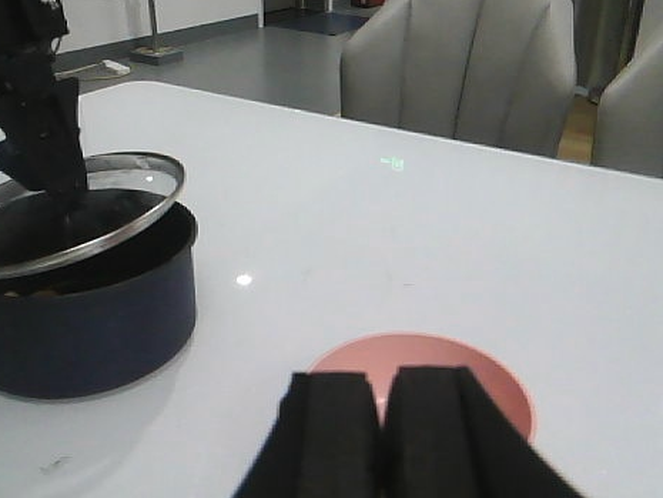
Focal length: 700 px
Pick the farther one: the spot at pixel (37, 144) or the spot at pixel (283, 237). spot at pixel (283, 237)
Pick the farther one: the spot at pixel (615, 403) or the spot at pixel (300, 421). spot at pixel (615, 403)
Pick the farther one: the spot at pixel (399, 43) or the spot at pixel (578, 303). spot at pixel (399, 43)
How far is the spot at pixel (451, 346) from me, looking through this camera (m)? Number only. 0.451
